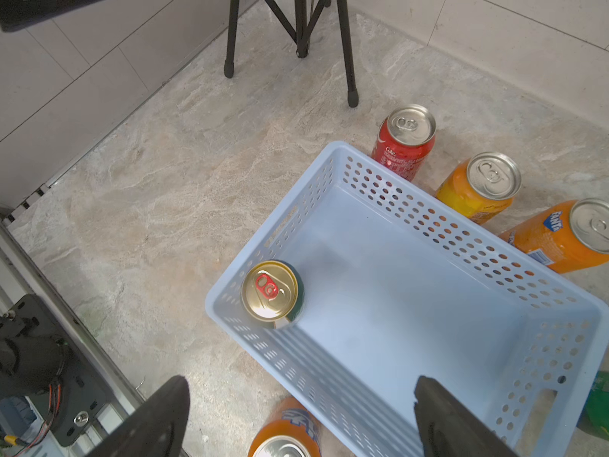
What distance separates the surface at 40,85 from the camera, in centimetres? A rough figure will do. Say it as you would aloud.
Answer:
forty-four centimetres
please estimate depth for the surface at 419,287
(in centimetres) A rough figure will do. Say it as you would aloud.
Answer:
thirty-five centimetres
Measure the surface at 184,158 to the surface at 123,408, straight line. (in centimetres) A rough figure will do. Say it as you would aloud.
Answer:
thirty-six centimetres
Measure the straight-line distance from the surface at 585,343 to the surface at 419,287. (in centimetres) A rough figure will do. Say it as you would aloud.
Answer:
sixteen centimetres
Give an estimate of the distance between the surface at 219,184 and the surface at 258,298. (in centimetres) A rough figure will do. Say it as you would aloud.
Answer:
twenty-four centimetres
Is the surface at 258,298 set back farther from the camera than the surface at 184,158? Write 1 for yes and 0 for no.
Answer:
0
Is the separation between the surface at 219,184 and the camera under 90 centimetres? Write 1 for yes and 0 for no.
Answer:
1
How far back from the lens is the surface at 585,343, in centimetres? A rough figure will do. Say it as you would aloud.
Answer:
twenty-five centimetres
